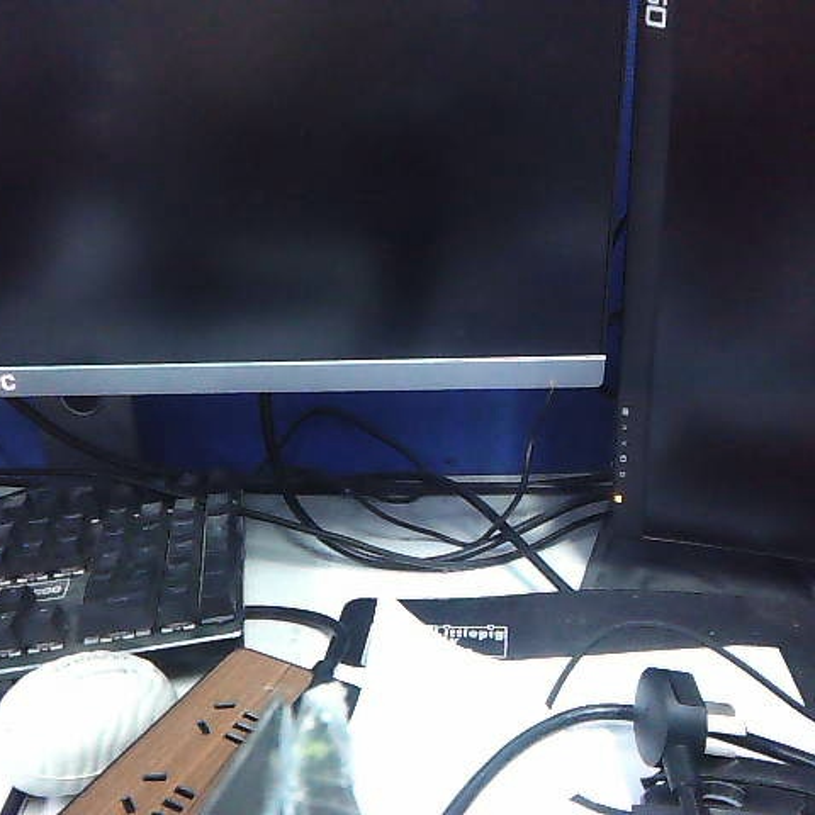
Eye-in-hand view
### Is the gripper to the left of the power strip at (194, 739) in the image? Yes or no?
no

